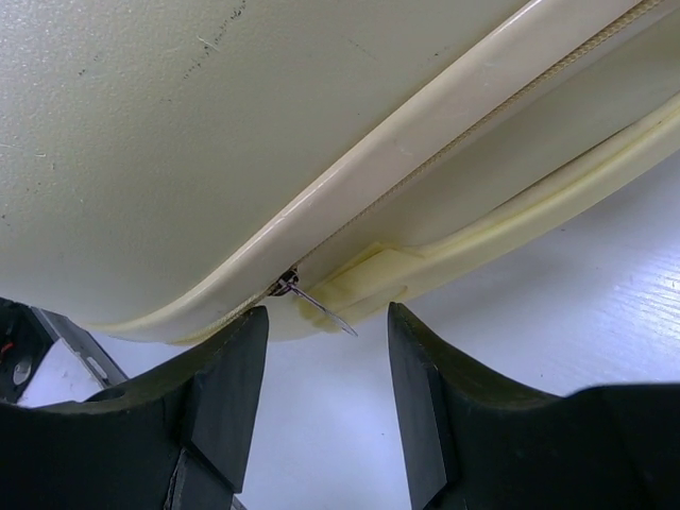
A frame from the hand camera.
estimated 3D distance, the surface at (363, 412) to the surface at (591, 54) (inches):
8
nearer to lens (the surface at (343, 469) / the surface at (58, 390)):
surface at (343, 469)
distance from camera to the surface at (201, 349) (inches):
4
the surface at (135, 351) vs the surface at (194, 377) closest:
surface at (194, 377)
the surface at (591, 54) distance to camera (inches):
4
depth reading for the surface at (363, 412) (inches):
9
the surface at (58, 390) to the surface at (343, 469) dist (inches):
12
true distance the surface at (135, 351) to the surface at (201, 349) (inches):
11
